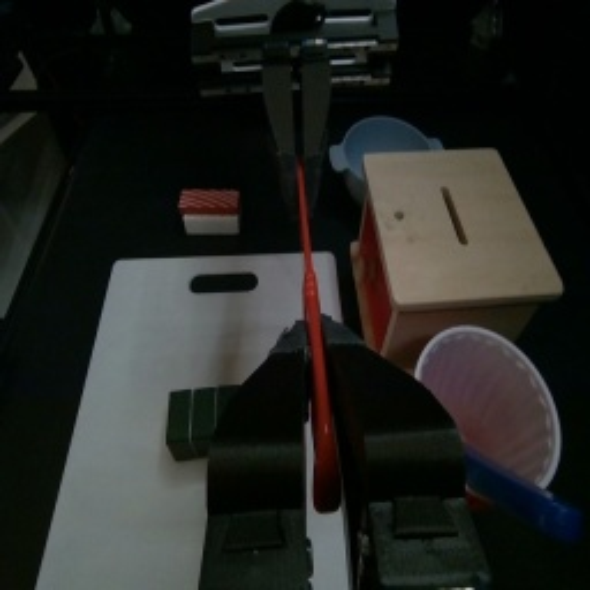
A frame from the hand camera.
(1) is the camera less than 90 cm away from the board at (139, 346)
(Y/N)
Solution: Y
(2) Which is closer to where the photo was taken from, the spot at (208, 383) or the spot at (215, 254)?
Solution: The spot at (208, 383), it seems.
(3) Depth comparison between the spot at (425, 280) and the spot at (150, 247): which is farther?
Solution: That's the spot at (150, 247).
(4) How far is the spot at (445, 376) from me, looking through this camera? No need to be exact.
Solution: Roughly 31 cm from the viewpoint.
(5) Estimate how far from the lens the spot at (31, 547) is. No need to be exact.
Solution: 30 cm from the camera.
